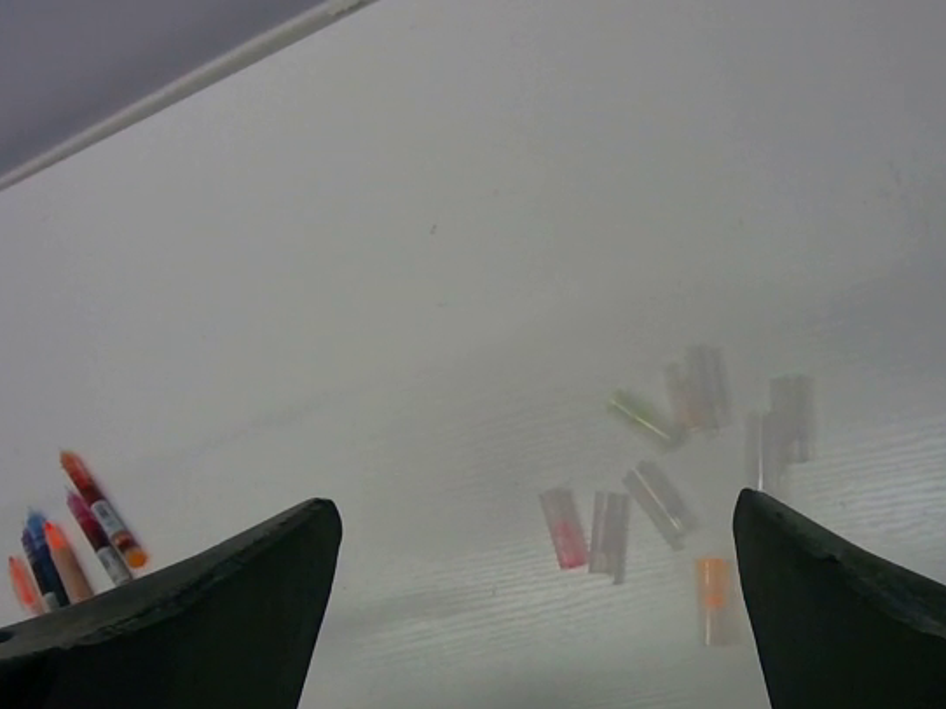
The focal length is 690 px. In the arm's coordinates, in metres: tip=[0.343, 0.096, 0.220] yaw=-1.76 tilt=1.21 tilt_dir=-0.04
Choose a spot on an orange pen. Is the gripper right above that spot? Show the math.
Orange pen: pixel (72, 580)
Going straight down, the gripper lands at: (701, 581)
Offset right in the picture: about -0.407 m
Offset up in the picture: about 0.016 m
Picture right, in the arm's axes = (cos(yaw), sin(yaw)) = (cos(-1.76), sin(-1.76)) = (-0.188, -0.982)
Picture up, in the arm's axes = (-sin(yaw), cos(yaw)) = (0.982, -0.188)
Move = offset right * picture right + offset up * picture up = -0.407 * (-0.188, -0.982) + 0.016 * (0.982, -0.188) = (0.092, 0.397) m
New position = tip + move = (0.343, 0.096) + (0.092, 0.397) = (0.435, 0.493) m
Distance to move = sqrt(0.092^2 + 0.397^2) = 0.408 m
Lined up (within 0.02 m)? 0.408 >= 0.02, so no
